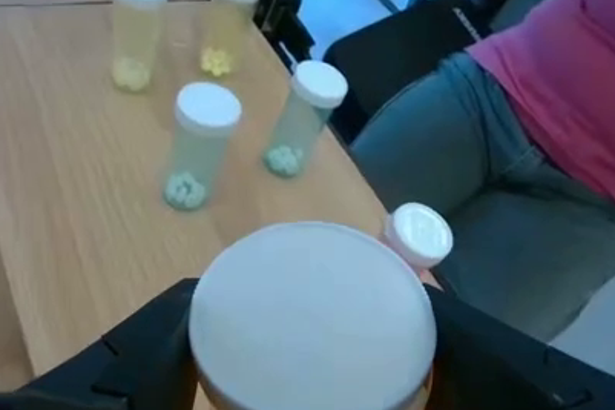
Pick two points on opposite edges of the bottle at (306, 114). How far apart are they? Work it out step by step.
Actual size ≈ 6.5 cm
Edge pixels: (282, 177), (327, 64)
Size in the image = √((327 - 282)² + (177 - 64)²) = 122 px
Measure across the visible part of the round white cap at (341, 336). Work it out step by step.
Actual size ≈ 4.3 cm
Edge pixels: (190, 336), (434, 336)
Size in the image = 434 - 190 = 244 px
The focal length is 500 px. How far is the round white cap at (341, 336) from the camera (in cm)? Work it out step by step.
Distance from the camera = focal length × actual size / size in the image = 500 × 4.3 / 244 = 8.8 cm
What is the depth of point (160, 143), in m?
0.268
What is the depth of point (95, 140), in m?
0.256
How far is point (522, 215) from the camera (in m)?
0.684
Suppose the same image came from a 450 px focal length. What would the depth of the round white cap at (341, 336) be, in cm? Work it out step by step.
Distance from the camera = focal length × actual size / size in the image = 450 × 4.3 / 244 = 7.9 cm
